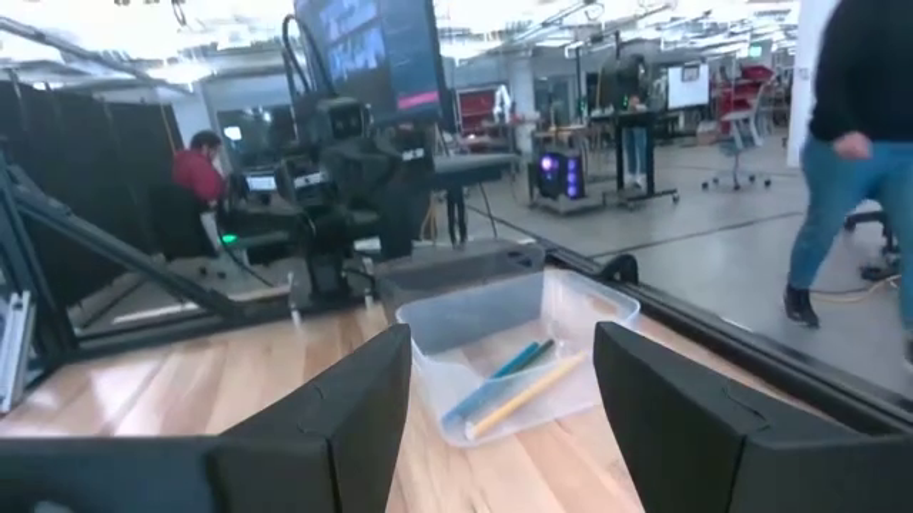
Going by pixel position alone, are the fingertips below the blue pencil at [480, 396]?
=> No.
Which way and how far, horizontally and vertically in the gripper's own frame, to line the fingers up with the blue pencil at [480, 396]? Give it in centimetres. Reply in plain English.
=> The in-plane displacement from the gripper axis to the blue pencil at [480, 396] amounts to 0.6 centimetres to the right and 17.1 centimetres down.
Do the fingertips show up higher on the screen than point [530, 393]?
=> Yes.
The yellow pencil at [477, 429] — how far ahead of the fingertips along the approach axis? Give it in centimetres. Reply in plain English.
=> To be level with the yellow pencil at [477, 429], the gripper must still advance 20.3 centimetres.
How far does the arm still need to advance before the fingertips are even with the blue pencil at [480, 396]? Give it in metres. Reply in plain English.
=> The along-axis distance from the fingertips to the blue pencil at [480, 396] works out to 0.204 metres.
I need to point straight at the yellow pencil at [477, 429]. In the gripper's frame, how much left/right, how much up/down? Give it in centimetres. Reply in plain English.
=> To center the yellow pencil at [477, 429] on the tool axis, the gripper moves 0.4 centimetres to the right and 20.2 centimetres down.
